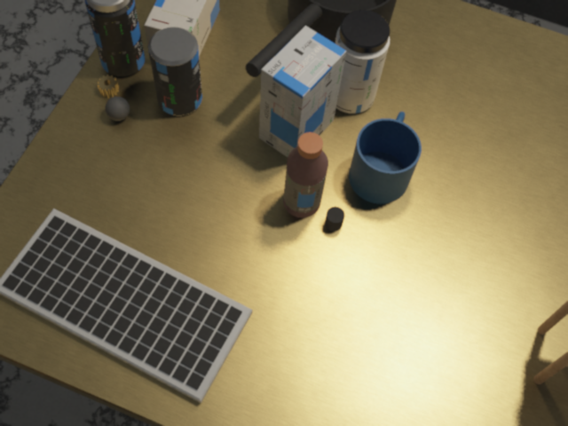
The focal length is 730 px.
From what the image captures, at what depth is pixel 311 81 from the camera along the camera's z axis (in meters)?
0.916

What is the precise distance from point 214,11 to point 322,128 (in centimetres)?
26.4

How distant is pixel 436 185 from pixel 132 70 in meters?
0.474

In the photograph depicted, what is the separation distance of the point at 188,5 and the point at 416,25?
367 millimetres

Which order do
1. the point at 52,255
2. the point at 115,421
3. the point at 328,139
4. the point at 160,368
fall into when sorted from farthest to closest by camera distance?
the point at 115,421, the point at 328,139, the point at 52,255, the point at 160,368

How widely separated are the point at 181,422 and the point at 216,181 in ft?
1.088

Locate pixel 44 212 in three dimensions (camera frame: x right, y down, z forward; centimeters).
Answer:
(-32.2, -0.1, 98.8)

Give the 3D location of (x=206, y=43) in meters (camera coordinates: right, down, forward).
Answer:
(-0.120, -0.261, 1.135)

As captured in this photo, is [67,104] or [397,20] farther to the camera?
[397,20]

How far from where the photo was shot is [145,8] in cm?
116.2

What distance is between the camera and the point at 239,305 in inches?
36.43

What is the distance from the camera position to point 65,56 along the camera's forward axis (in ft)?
6.685

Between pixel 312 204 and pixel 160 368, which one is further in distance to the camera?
pixel 312 204

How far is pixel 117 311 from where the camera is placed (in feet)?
2.998

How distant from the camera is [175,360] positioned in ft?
2.916

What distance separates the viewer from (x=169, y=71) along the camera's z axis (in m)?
0.976

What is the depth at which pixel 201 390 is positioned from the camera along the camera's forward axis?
0.874 metres
